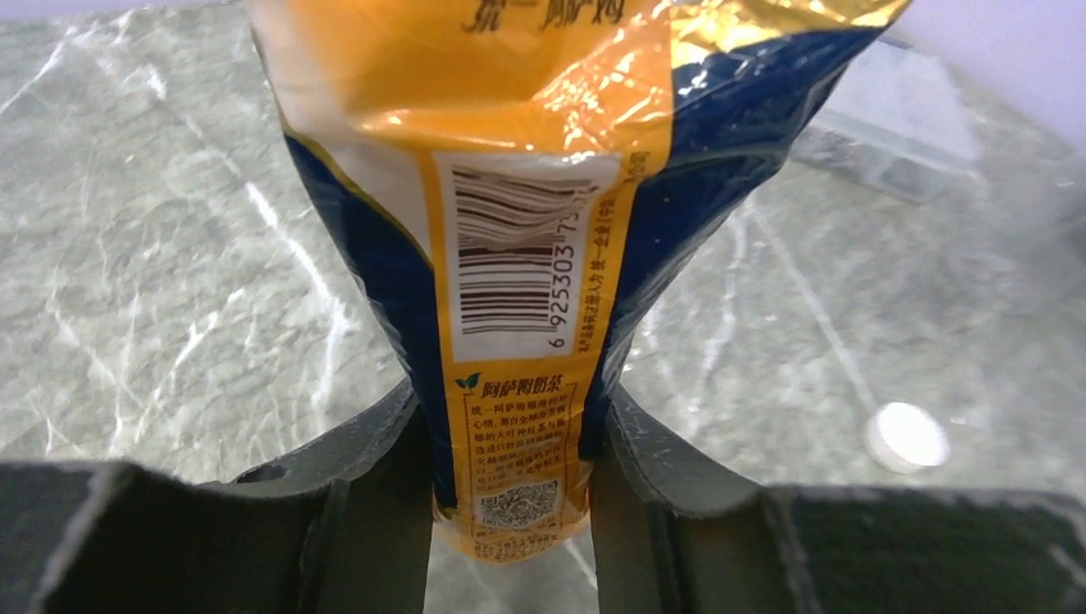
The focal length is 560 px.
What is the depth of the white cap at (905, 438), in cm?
25.9
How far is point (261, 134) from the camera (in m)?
0.296
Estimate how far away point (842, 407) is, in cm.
27.2
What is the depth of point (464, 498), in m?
0.109
